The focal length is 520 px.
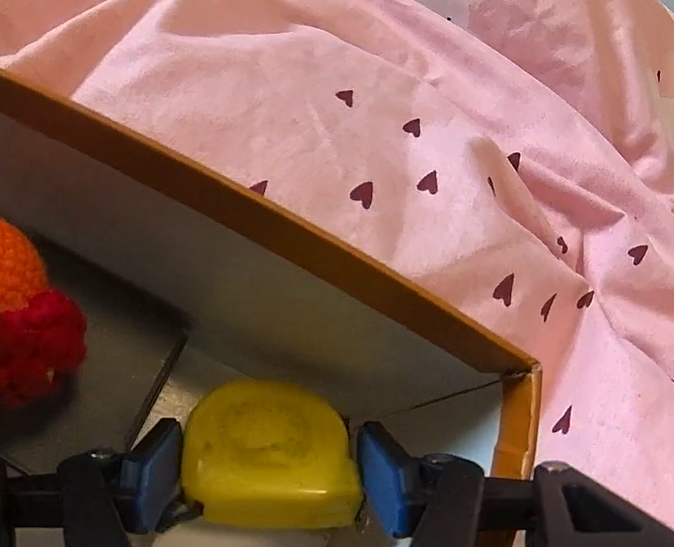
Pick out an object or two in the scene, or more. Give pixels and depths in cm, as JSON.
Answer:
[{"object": "open box", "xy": [211, 198], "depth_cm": 11.8}, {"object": "bed", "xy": [423, 64], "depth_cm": 32.8}]

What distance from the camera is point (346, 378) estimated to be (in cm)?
17.3

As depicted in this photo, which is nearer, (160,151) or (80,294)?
(160,151)

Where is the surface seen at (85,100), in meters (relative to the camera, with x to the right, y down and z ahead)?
(-0.105, -0.076, 0.200)

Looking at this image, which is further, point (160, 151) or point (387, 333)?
point (387, 333)

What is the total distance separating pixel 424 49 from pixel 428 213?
163 millimetres

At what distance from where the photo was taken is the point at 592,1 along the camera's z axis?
33.3 cm

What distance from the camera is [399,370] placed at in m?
0.157

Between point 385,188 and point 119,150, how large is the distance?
5.28 inches

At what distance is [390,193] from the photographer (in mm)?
227

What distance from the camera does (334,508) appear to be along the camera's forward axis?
12.8 cm

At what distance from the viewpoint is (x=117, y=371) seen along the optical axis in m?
0.161

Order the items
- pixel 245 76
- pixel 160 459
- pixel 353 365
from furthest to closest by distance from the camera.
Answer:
pixel 245 76, pixel 353 365, pixel 160 459

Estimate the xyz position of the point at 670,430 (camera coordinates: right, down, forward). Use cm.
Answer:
(15.0, 6.5, 19.3)

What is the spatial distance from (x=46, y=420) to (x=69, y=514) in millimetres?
92

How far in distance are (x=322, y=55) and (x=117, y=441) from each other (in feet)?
0.675

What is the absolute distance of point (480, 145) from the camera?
0.860 feet

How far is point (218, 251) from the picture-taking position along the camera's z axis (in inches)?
5.29
